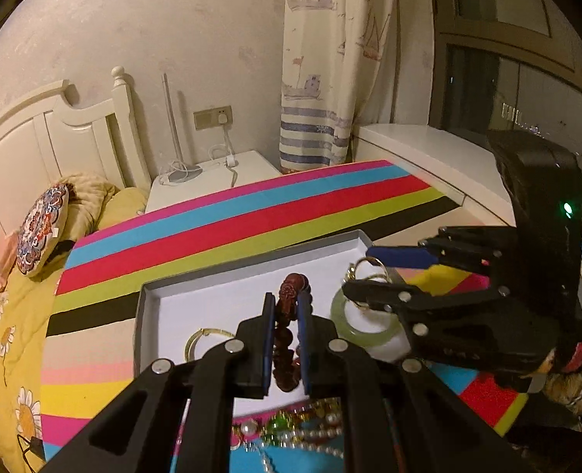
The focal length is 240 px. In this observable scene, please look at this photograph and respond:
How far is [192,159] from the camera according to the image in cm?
101.7

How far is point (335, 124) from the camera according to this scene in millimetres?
655

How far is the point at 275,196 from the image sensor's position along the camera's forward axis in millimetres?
454

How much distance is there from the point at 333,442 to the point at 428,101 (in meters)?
1.071

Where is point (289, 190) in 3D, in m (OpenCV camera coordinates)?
(-0.003, -0.092, 0.470)

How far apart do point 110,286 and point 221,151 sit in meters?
0.915

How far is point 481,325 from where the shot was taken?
80mm

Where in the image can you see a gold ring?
(369, 267)

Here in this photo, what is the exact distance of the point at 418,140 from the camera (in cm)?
56.4

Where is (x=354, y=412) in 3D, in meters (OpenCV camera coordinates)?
(0.017, 0.047, 0.050)

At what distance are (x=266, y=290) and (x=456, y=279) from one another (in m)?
0.262

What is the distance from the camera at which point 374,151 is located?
64.1 cm

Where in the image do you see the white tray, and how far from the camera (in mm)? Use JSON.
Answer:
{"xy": [152, 296], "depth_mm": 256}

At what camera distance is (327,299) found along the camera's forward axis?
26.3 centimetres

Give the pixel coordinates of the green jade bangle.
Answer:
[359,319]

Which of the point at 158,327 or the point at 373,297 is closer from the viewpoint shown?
the point at 373,297

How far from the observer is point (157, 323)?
0.774 feet

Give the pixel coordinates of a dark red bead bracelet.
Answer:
[287, 335]

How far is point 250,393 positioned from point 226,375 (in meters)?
0.011

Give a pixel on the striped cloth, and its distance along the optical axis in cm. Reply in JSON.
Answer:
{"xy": [248, 219], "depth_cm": 39.7}

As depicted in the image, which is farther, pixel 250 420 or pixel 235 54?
pixel 235 54
